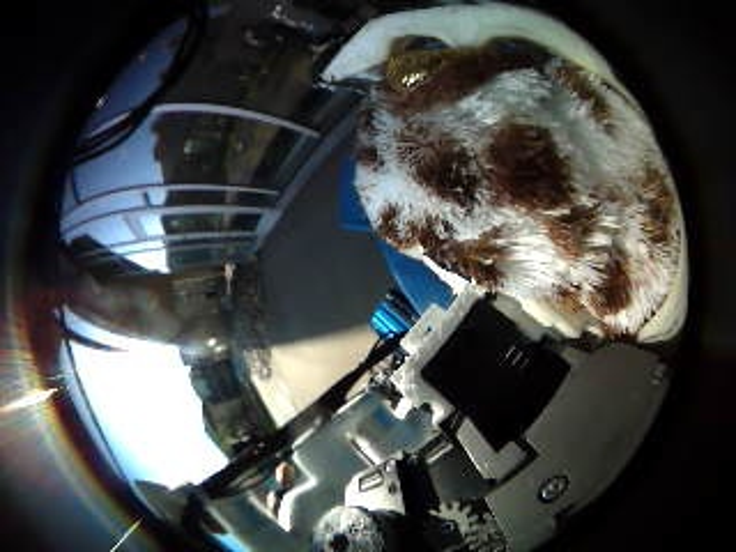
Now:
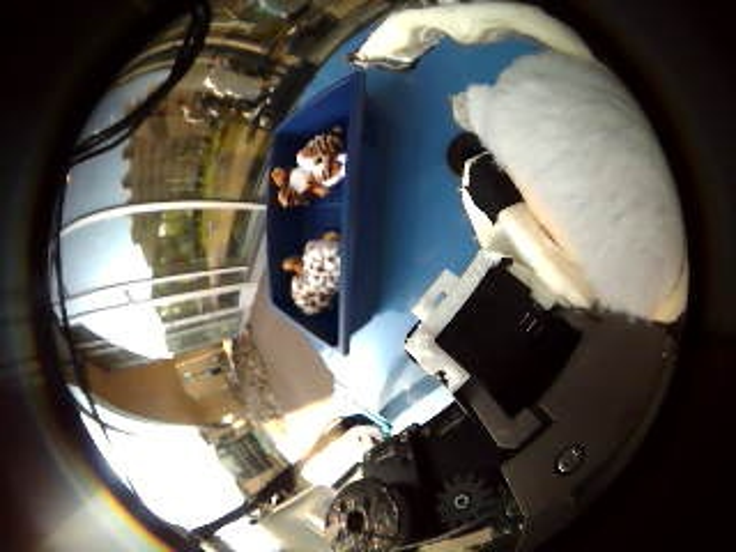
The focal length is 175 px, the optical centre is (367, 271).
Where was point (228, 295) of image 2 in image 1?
[247, 217]
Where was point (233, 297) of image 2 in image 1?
[251, 221]
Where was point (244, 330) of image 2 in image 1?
[253, 256]
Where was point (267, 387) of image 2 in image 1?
[261, 317]
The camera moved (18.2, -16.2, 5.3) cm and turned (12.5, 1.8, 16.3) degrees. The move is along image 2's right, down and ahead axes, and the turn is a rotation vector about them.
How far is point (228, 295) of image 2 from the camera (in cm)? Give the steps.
Same point in image 1: (247, 217)
Lens distortion: too large to triangulate
Depth: about 245.3 cm
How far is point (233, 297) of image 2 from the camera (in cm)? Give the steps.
Same point in image 1: (251, 221)
Lens distortion: too large to triangulate
Depth: about 256.3 cm
